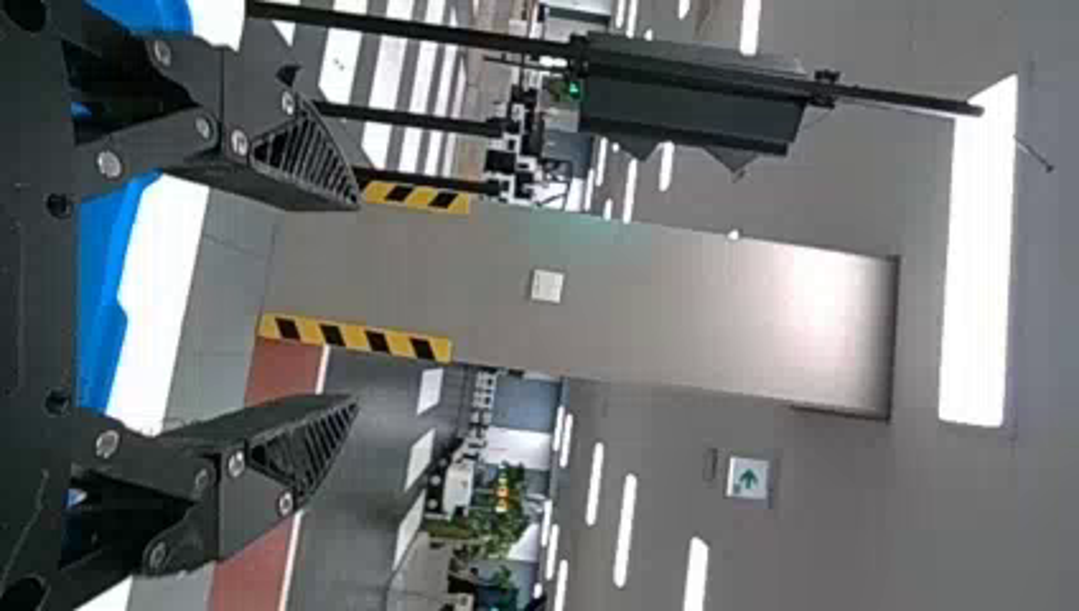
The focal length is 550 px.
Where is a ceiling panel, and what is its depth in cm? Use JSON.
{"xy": [981, 255], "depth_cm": 195.7}
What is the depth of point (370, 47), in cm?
311.9
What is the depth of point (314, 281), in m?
2.248
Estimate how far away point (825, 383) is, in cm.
232.1
